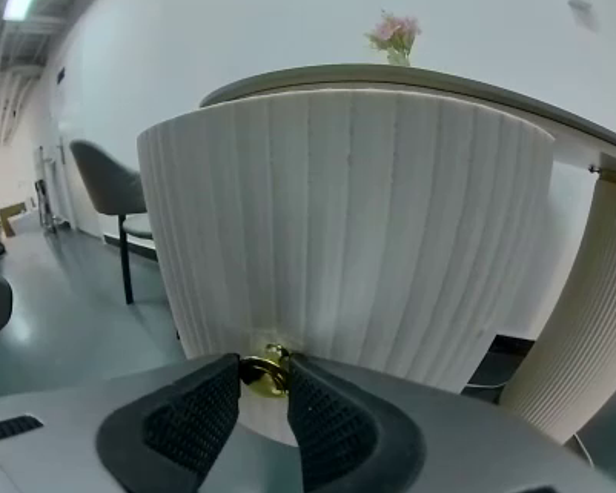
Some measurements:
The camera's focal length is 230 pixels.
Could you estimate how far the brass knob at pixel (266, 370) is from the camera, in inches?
3.9 in

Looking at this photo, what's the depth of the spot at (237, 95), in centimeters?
21.8 cm

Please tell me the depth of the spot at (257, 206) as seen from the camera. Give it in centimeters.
8.7 cm

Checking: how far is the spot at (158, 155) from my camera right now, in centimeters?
9.0 cm

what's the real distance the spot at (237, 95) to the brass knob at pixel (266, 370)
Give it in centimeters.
26.1 cm

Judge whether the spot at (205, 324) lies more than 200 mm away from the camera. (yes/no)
no

